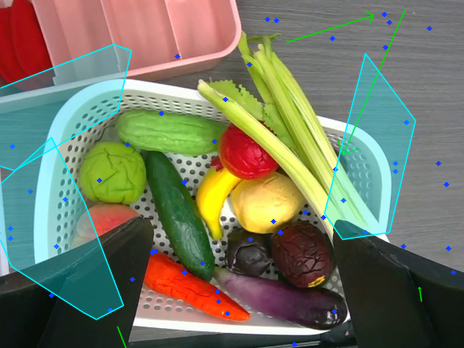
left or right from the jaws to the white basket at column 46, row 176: left
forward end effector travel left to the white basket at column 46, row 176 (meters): 0.109
